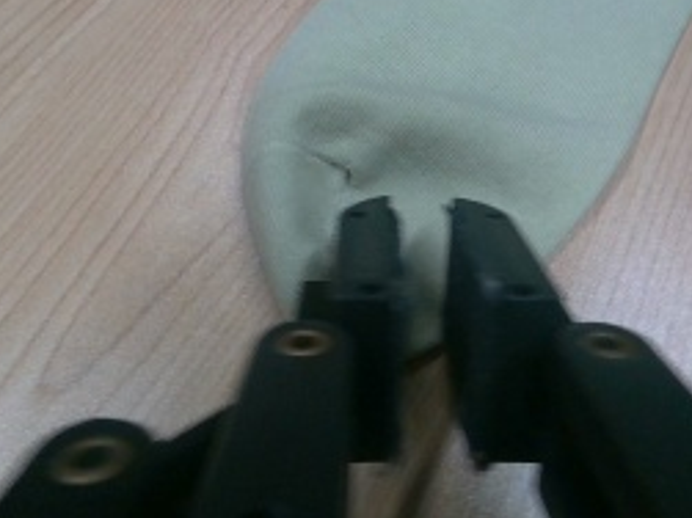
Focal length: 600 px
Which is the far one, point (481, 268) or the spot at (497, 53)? The spot at (497, 53)
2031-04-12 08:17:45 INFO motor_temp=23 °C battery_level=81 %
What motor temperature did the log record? 23 °C
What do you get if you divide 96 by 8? Dividing 96 by 8 gives 12.
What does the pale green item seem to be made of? Woven fabric
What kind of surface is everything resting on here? It is a light surface with a wood-grain pattern.
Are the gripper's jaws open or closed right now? The jaws are partly open, with a gap between the fingertips.
